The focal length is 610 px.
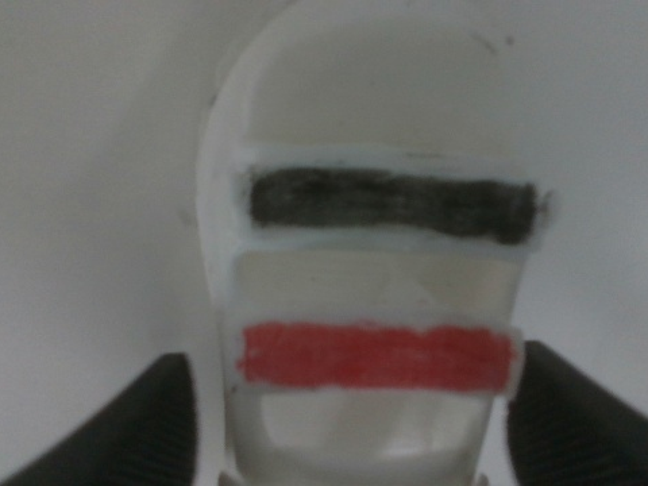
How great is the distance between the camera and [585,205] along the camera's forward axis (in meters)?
0.129

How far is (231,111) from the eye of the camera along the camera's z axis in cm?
10.2

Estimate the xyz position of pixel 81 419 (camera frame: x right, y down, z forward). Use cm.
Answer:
(-5.6, 4.1, 14.5)

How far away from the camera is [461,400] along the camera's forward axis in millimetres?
88

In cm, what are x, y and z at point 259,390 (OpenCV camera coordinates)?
(-0.9, 2.1, 8.8)

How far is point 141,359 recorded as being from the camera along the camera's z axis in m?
0.141

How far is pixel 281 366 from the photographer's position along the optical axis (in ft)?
0.284

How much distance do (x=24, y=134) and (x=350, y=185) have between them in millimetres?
74

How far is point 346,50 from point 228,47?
1.36 inches

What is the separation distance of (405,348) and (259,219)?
2.8cm

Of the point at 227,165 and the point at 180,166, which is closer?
the point at 227,165

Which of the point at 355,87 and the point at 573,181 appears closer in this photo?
the point at 355,87

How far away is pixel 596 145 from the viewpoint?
125 millimetres

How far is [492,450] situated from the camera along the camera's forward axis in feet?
0.484

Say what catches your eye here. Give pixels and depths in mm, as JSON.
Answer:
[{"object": "red strap", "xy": [375, 357], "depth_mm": 85}, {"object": "shoe", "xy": [370, 297], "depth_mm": 88}]

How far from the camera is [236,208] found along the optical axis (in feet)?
0.308

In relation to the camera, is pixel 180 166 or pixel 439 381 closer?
pixel 439 381

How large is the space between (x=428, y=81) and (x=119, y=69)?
6.2cm
